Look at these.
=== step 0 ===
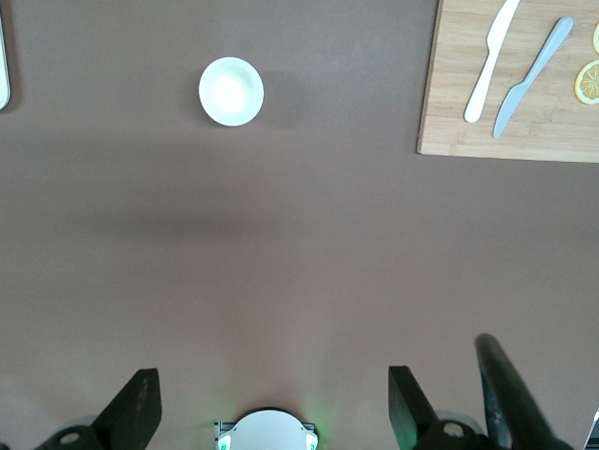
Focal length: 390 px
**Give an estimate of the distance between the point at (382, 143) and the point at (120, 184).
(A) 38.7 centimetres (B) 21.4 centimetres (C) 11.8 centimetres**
A

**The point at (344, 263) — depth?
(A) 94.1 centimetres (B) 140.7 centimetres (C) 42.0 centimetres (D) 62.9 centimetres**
D

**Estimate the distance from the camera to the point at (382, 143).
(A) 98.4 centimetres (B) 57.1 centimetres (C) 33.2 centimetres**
B

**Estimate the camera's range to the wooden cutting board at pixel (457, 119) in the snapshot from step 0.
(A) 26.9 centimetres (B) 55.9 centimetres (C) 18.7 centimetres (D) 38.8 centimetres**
B

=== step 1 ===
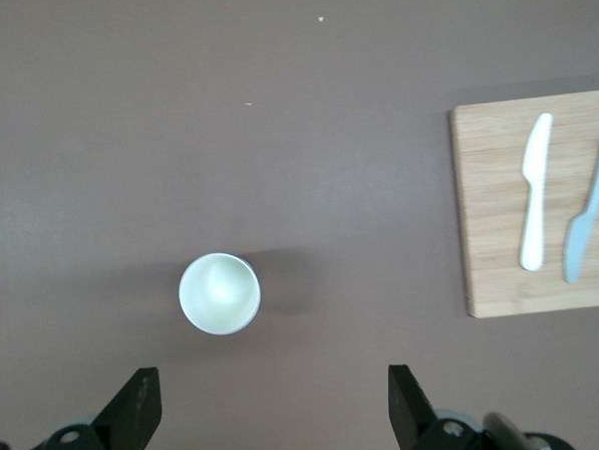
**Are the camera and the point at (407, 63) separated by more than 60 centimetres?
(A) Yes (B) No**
B

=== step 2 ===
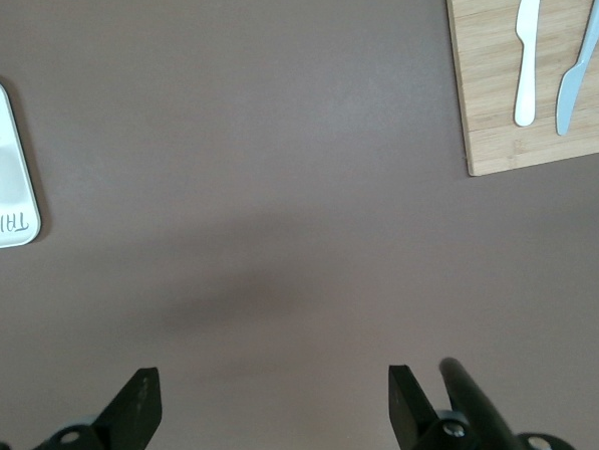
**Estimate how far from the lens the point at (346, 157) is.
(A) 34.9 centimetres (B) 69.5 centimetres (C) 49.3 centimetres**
C

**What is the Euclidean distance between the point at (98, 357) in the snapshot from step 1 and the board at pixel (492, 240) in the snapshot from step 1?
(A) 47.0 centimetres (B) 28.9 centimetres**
A

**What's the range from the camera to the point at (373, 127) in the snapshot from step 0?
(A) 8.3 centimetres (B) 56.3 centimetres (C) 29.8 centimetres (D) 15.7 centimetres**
B

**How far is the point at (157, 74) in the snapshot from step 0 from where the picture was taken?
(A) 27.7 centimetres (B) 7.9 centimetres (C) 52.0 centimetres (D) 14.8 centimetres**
C

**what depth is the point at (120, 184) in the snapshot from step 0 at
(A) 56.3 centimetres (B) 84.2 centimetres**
A

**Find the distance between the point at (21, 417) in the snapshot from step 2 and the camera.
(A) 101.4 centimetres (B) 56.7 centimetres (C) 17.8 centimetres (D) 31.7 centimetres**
B

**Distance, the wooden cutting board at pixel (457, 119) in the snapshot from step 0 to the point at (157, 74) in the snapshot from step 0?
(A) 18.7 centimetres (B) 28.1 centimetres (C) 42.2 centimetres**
C

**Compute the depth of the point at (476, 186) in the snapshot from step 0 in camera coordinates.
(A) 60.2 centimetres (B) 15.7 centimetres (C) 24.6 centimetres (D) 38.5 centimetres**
A

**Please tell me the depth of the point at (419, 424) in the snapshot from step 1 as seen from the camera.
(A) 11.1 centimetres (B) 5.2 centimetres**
A

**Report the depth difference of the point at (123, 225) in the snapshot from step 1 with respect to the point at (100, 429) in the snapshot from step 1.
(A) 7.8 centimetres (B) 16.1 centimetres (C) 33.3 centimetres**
C

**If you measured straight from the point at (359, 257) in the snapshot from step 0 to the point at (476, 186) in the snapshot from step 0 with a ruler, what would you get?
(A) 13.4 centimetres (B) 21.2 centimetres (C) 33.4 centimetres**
B

